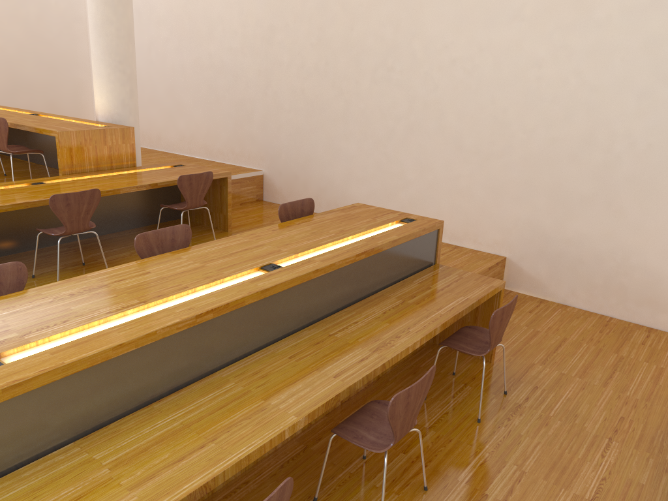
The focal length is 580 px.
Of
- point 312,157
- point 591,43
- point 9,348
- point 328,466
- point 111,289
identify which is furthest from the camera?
point 312,157

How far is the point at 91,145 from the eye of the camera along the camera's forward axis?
207 inches

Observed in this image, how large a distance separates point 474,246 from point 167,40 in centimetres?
495

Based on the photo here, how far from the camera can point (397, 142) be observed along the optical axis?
5.88m

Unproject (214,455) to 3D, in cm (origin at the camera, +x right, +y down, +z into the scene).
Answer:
(-42, 72, 205)

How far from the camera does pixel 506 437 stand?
10.6ft

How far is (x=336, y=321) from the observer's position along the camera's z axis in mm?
3169

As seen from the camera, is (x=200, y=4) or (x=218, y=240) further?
(x=200, y=4)

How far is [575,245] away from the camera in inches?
198

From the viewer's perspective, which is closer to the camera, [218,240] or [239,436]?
[239,436]

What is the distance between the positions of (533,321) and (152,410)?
3.46 meters

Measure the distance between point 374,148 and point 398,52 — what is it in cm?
98

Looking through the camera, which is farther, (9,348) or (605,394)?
(605,394)

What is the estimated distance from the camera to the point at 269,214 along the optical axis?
656 centimetres

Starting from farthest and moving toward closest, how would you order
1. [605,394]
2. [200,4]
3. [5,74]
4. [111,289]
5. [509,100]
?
1. [5,74]
2. [200,4]
3. [509,100]
4. [605,394]
5. [111,289]

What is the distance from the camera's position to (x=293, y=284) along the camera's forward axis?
9.58 feet

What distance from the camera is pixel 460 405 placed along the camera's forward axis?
139 inches

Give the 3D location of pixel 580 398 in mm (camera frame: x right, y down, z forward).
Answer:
(1567, 942, 3672)

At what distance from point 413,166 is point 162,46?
4099 mm

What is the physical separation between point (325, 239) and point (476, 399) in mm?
1369

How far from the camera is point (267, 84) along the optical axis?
6.77 metres

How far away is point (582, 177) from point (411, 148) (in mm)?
1665

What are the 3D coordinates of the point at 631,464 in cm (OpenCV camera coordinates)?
(157, 113, 306)
